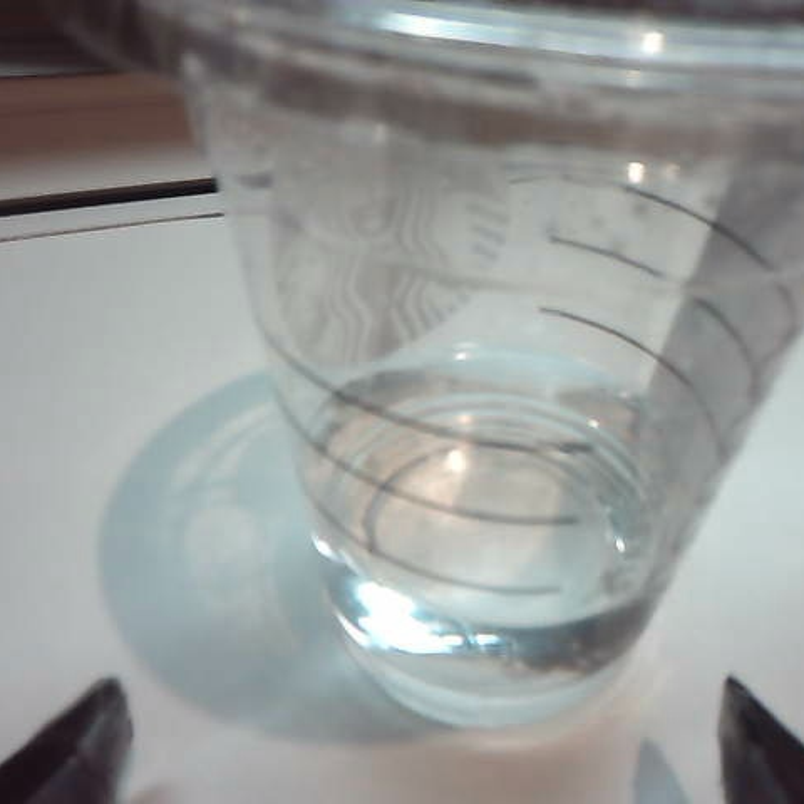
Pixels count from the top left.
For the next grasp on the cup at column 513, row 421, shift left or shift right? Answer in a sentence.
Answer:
To reach the cup at column 513, row 421, the hand has to go right.
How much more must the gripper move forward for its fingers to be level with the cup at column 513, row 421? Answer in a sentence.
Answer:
Along the tool axis, the cup at column 513, row 421 sits beyond the tool tip by 9.8 centimeters.
